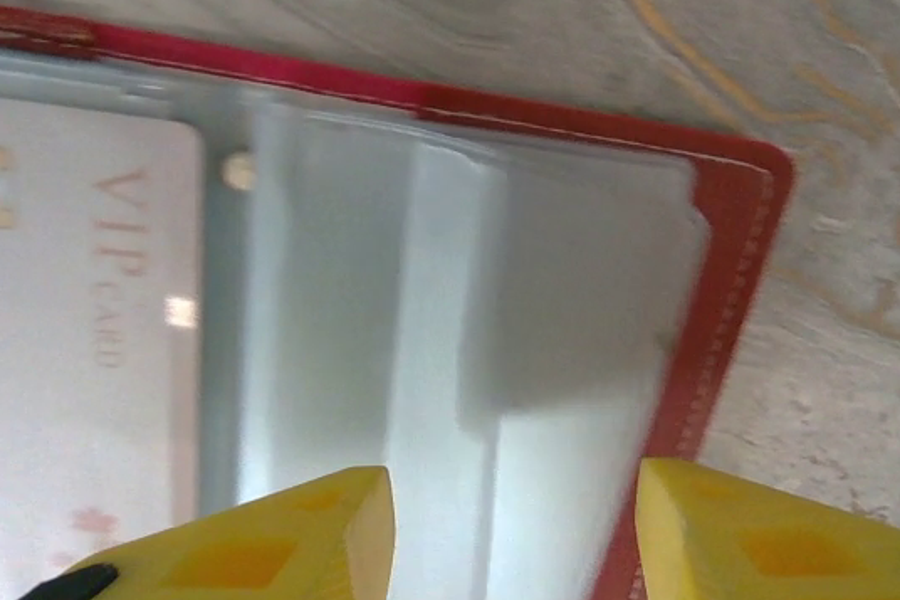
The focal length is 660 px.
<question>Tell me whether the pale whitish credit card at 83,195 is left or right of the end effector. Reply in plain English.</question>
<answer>The pale whitish credit card at 83,195 is positioned to the gripper's left.</answer>
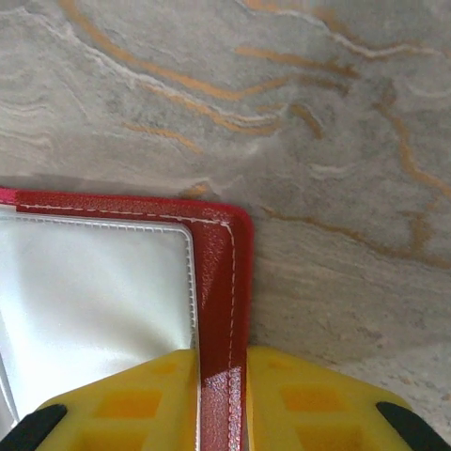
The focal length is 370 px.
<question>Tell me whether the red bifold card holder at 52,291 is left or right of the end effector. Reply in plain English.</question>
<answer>The red bifold card holder at 52,291 is positioned to the gripper's left.</answer>
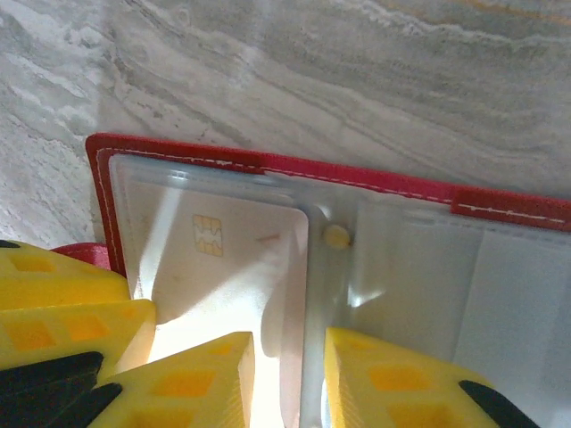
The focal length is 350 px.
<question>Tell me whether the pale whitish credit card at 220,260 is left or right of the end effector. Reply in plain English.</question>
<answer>The pale whitish credit card at 220,260 is positioned to the gripper's left.</answer>
